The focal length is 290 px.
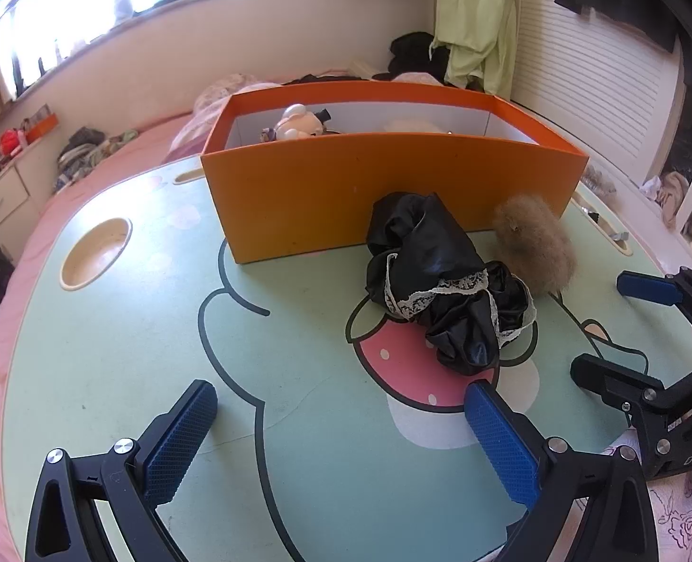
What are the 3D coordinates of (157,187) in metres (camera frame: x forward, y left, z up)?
(0.227, 0.177, 0.092)

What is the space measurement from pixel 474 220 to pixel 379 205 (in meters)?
0.072

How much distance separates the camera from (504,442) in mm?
70

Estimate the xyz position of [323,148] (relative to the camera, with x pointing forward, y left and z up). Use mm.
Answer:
(112, 9, 54)

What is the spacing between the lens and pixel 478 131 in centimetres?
23.6

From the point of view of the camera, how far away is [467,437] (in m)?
0.098

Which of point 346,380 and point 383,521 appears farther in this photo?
point 346,380

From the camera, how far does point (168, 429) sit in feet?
0.224

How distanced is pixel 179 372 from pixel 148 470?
69mm

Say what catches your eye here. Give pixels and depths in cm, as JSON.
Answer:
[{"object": "tan fluffy ball", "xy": [534, 242], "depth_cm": 12.4}, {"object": "orange box", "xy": [380, 190], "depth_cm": 13.6}, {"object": "pale plush toy", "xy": [297, 121], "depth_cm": 17.4}, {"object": "mint-green worktop", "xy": [105, 337], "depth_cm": 12.4}]

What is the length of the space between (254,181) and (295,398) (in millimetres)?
92

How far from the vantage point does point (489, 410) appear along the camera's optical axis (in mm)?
83

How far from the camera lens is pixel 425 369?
11.8 centimetres

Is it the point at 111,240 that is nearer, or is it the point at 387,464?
the point at 387,464

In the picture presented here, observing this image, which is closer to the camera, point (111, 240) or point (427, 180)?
point (427, 180)

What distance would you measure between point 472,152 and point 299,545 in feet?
0.596

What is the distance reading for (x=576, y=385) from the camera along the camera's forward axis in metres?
0.107

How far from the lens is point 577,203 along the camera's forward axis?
219mm
